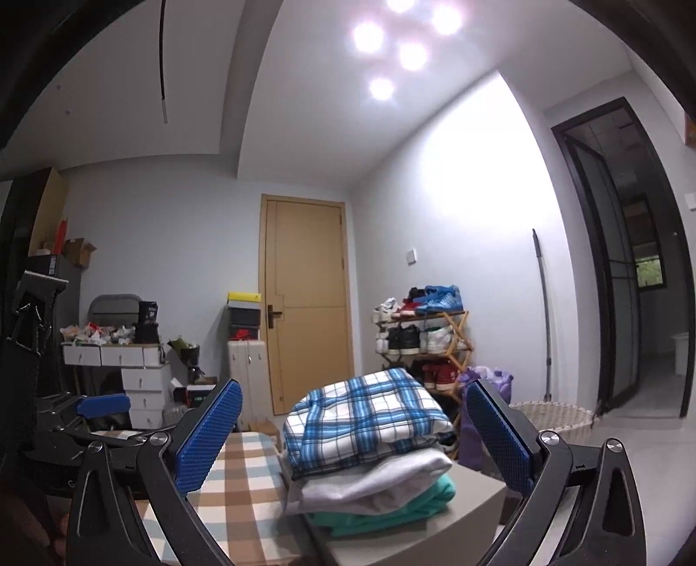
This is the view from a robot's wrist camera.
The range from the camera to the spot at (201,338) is 6.3 feet.
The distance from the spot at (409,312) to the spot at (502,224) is 2.3 feet.
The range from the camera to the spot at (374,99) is 4.7 feet.
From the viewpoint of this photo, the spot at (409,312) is 4.7 feet away.
